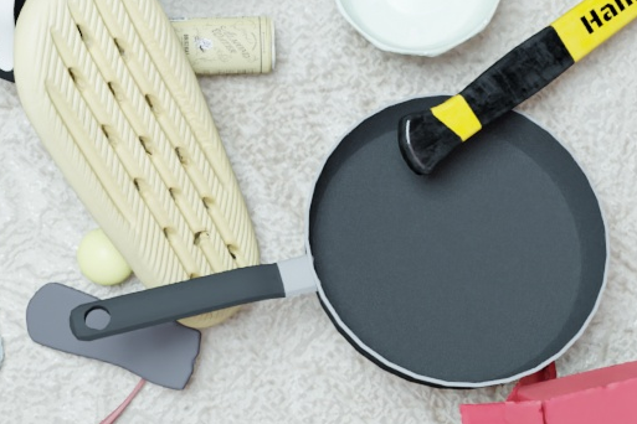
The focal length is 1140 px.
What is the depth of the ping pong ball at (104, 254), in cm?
77.5
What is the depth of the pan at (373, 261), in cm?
74.5
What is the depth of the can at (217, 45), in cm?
76.6
